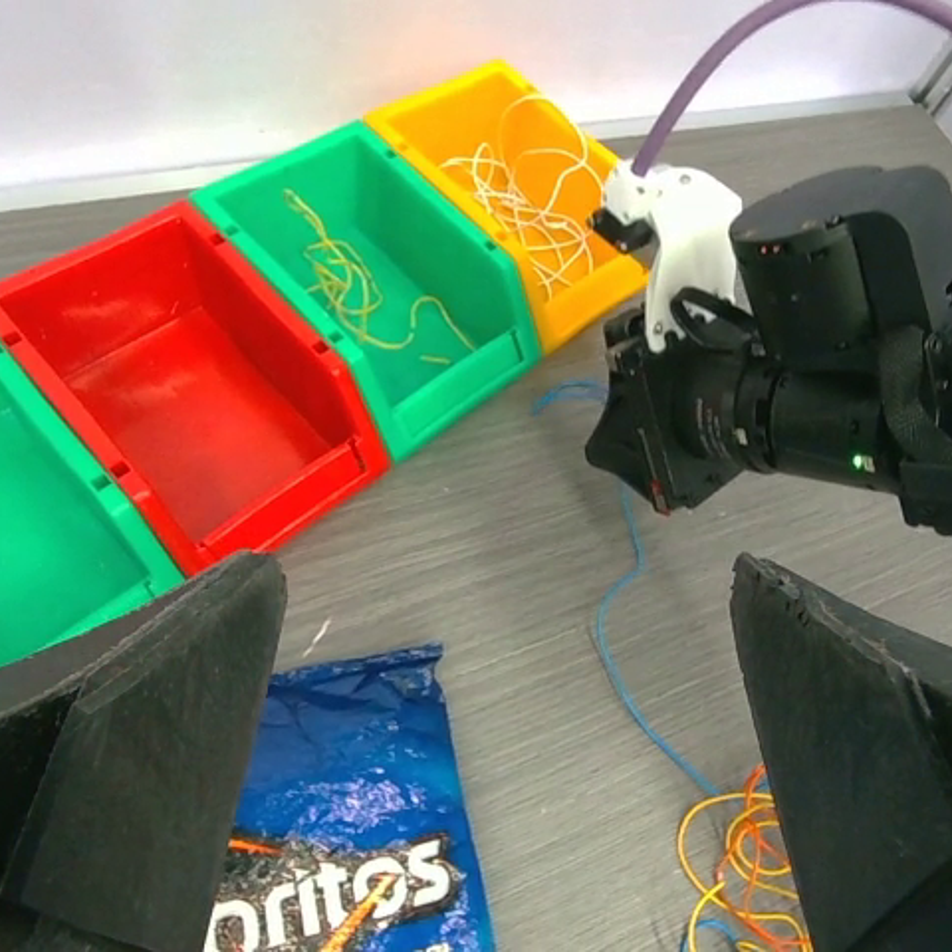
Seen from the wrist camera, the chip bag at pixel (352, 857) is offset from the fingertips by 7.2 cm to the left.
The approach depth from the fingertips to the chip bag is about 0.9 cm.
